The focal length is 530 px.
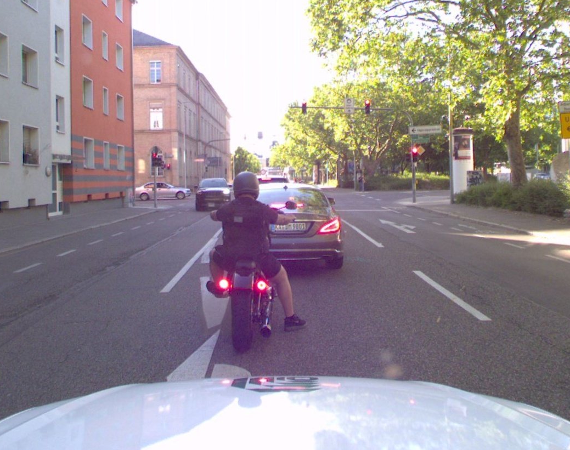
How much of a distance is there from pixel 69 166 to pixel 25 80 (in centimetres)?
445

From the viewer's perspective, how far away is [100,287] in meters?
7.86

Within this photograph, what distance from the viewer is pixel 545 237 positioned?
13.6 metres

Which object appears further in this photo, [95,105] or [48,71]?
[95,105]

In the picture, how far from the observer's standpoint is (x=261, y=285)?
466 centimetres

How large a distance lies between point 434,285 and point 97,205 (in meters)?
21.2

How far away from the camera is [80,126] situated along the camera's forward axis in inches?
895

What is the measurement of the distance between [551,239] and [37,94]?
55.6 feet

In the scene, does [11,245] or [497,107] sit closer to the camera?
[11,245]

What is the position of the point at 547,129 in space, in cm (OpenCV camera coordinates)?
(1271, -466, 2602)

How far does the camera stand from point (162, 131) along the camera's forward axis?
47.7 meters

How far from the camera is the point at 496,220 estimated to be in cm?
1765

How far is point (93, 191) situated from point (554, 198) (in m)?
18.9

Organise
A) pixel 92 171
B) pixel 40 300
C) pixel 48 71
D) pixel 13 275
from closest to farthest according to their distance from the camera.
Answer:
pixel 40 300 → pixel 13 275 → pixel 48 71 → pixel 92 171

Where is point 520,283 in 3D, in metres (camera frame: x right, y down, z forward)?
(3.30, 0.79, 7.75)

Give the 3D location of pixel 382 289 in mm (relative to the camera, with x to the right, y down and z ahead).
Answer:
(1289, 828, 7330)

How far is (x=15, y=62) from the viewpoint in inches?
663

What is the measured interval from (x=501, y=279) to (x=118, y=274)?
19.7 ft

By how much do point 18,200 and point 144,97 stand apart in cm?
3231

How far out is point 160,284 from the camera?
7.88 m

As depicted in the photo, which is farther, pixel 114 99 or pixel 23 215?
pixel 114 99

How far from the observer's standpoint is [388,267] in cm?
916

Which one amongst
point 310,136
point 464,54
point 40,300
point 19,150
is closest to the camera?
point 40,300
